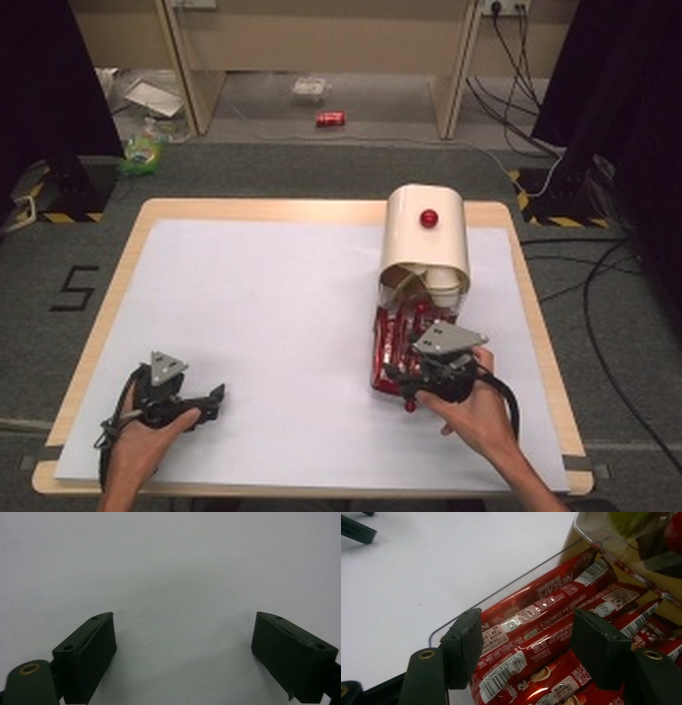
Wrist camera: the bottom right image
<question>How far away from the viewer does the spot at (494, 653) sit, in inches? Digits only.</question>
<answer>5</answer>
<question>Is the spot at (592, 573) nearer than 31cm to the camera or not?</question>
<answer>Yep</answer>
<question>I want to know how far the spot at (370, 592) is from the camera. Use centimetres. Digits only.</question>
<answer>20</answer>
